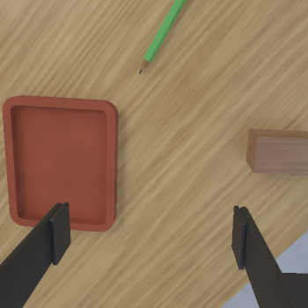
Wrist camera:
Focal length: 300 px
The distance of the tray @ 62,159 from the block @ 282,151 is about 19 centimetres.
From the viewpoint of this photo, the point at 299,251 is 108 centimetres away.
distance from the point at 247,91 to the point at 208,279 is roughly 19 centimetres
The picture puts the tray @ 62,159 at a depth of 28 centimetres.
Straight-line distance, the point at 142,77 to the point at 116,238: 16 centimetres.
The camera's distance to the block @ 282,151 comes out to 23 centimetres.
